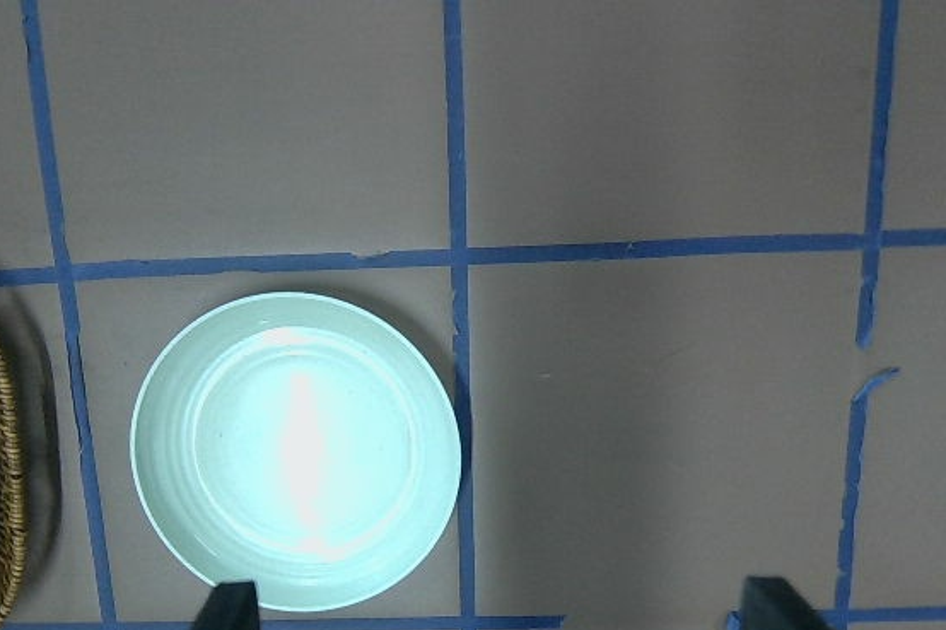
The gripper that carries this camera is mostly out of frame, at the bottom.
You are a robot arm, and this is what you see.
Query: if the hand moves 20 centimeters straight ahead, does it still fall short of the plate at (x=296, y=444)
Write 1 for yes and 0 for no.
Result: 1
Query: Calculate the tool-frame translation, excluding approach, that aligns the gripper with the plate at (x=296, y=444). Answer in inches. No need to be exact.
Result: left 4; down 2
